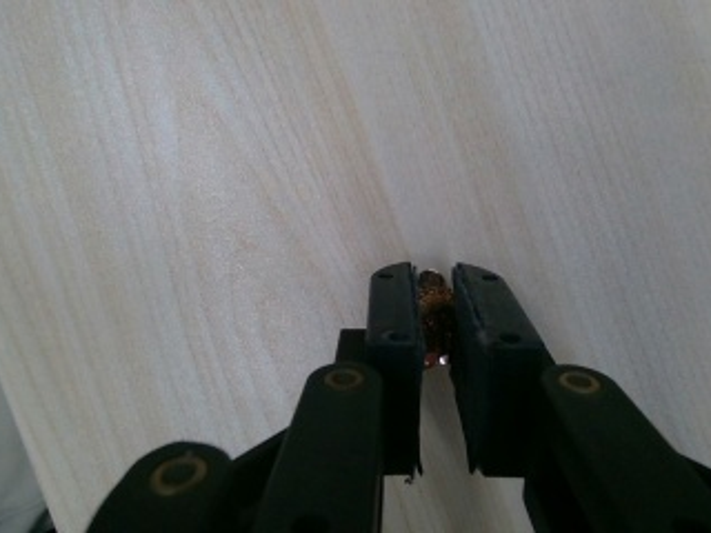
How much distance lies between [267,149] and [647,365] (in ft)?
0.337

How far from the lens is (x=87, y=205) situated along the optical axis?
12.1 centimetres

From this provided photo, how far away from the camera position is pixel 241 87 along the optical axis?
11.6cm

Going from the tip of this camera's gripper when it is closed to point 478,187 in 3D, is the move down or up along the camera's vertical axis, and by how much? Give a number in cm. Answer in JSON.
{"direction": "up", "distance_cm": 2.5}

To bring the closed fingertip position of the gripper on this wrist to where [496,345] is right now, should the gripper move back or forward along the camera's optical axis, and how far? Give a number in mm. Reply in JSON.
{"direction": "back", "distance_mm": 42}

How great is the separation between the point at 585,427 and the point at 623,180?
0.072m

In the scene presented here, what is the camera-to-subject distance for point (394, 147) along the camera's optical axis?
0.113 m

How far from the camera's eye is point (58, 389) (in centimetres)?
12.4

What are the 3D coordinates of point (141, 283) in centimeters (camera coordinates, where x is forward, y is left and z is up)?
(12.1, 5.2, -0.4)

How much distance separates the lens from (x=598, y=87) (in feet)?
0.352

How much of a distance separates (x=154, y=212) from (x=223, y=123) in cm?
2.7

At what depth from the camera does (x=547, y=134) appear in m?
0.109

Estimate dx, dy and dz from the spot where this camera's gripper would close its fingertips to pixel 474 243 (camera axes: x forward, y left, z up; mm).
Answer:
(0, -12, 12)

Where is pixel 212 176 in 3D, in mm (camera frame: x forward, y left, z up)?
(118, 34, 22)

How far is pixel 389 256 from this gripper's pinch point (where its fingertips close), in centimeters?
1.2

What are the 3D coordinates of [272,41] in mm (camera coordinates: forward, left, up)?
(115, 19, 53)

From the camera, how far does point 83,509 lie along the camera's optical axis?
0.409 feet

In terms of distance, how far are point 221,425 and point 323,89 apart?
8.5cm

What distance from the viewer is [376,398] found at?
0.065m

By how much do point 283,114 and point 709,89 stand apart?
9.8 cm

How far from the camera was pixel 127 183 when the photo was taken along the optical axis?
0.120m

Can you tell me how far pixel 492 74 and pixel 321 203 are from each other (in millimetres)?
50
